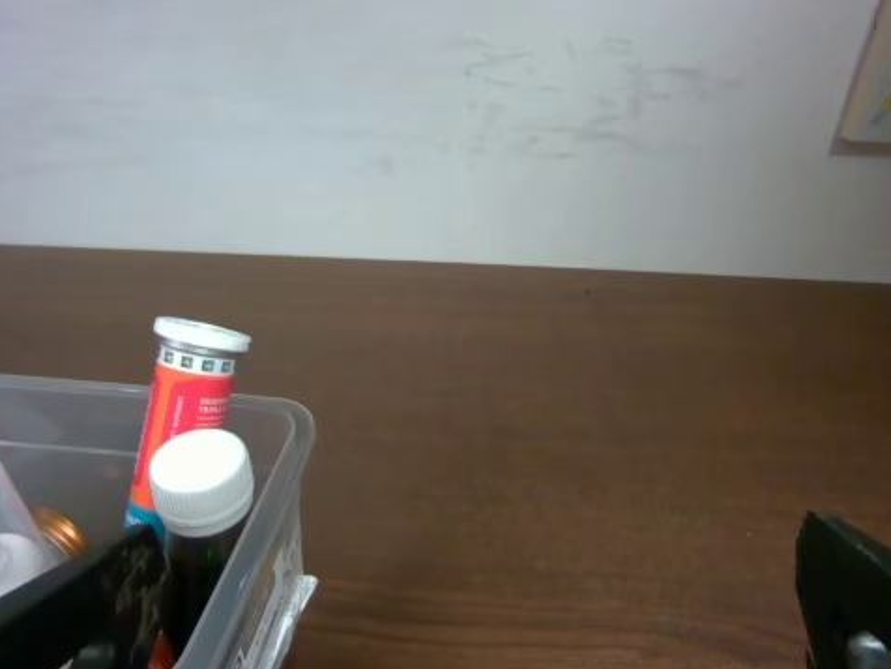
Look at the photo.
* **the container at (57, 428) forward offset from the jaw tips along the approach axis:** 14 cm
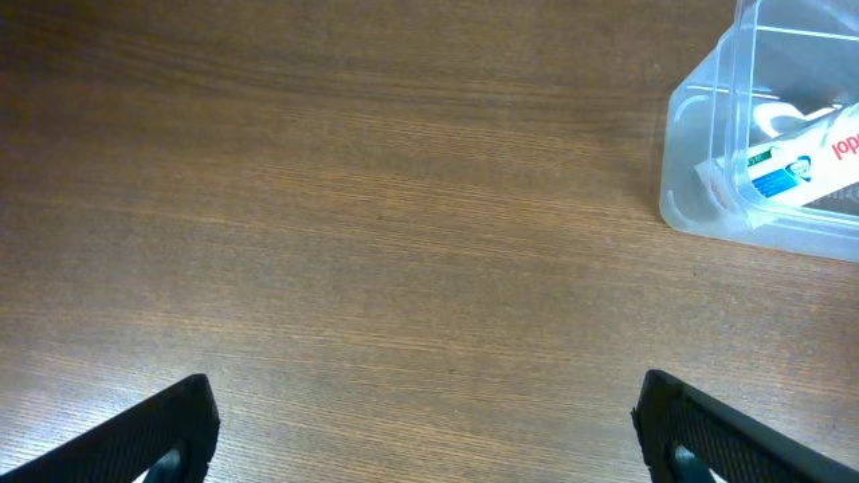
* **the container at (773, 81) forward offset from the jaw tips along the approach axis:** 25 cm
